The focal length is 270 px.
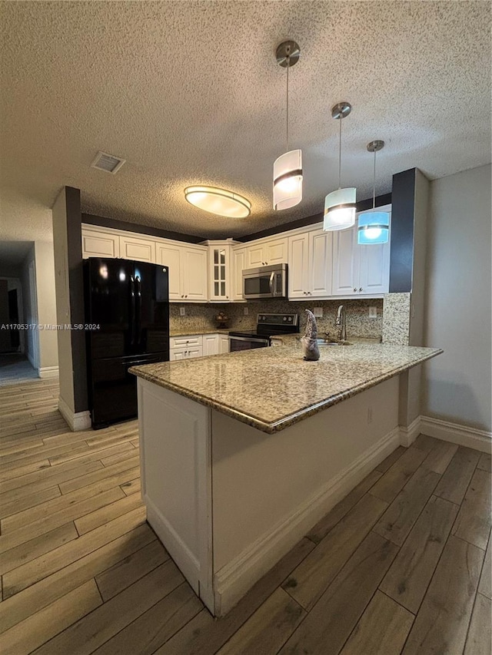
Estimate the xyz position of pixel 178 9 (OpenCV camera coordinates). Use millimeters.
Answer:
(-277, -1310, 1109)

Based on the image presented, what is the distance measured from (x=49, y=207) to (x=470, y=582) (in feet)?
15.8

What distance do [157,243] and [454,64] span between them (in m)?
3.32

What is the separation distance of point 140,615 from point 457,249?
3.39 m

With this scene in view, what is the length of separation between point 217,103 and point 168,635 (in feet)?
8.52

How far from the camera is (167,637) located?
1041 mm

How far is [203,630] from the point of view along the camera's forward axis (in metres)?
1.07

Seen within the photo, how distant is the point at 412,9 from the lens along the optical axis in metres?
1.12

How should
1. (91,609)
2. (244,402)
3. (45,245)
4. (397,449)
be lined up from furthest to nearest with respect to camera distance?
(45,245), (397,449), (91,609), (244,402)

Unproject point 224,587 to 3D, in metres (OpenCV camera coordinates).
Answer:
(-0.09, 1.10, 1.14)

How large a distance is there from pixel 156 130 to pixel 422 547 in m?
3.02

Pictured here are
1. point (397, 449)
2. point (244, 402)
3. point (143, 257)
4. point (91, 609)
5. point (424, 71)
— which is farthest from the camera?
point (143, 257)

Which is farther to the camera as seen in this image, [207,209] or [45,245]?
[45,245]

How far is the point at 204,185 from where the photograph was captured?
2.67 metres

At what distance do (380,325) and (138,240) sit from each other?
127 inches

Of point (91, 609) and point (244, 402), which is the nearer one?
point (244, 402)

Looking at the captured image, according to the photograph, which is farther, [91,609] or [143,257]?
[143,257]

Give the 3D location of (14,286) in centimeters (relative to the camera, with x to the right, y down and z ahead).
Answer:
(-655, -118, 764)

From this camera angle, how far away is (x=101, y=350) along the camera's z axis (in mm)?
2857

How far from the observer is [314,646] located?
3.34ft

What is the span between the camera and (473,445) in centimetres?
246

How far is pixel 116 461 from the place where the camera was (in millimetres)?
2277

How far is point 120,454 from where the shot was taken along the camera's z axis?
2389mm
